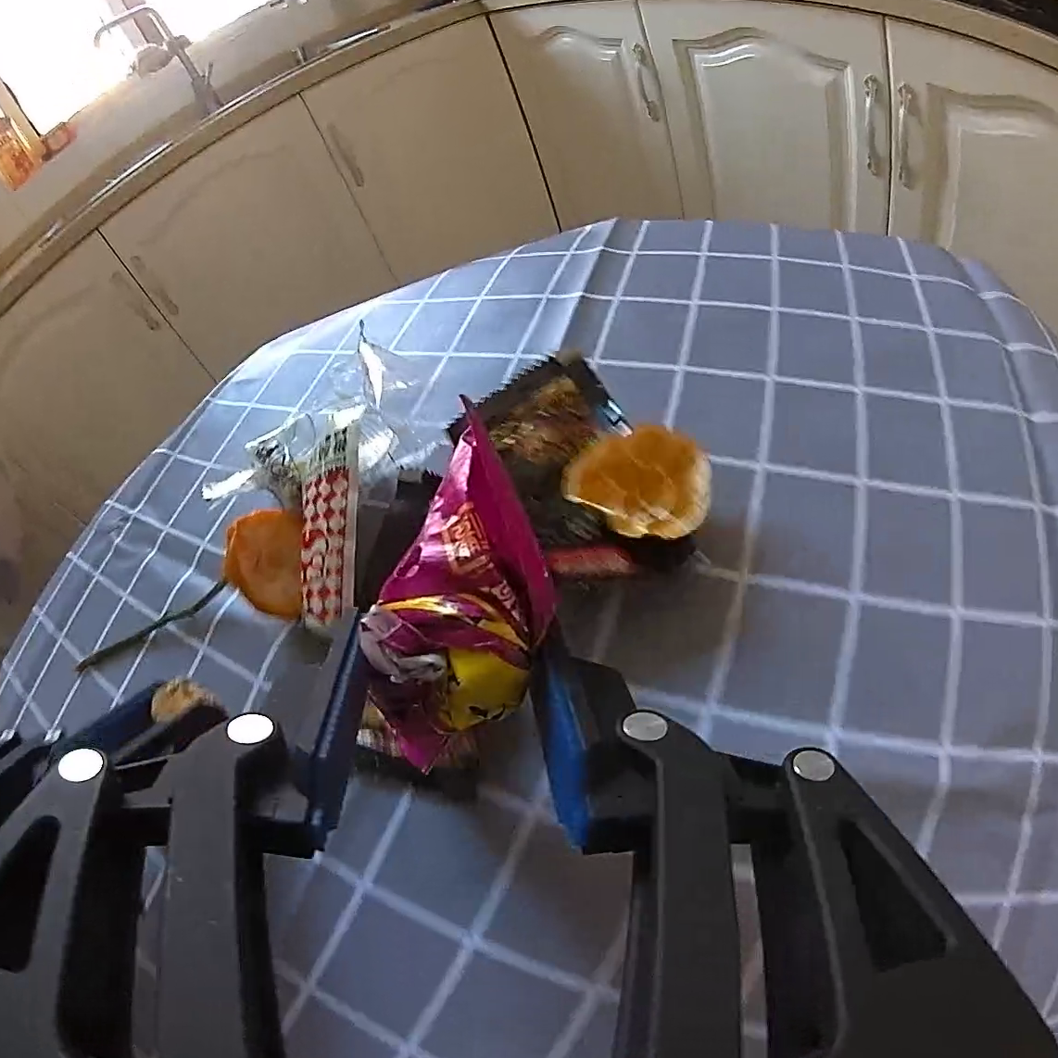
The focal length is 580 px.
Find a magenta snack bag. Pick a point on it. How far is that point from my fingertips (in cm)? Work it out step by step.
Where the fingertips would meet: pixel (452, 637), depth ≈ 12.9 cm
Magenta snack bag: pixel (451, 632), depth ≈ 10.2 cm
Forward = object depth - fingertip depth = 10.2 - 12.9 = -2.7 cm
Right of the fingertips ≈ 0.0 cm
Down from the fingertips ≈ -0.9 cm
Distance = √(forward² + right² + down²) = √((-2.7)² + 0.0² + (-0.9)²) = 2.8 cm
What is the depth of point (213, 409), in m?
0.29
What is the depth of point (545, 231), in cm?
126.9
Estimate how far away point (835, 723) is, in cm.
10.7
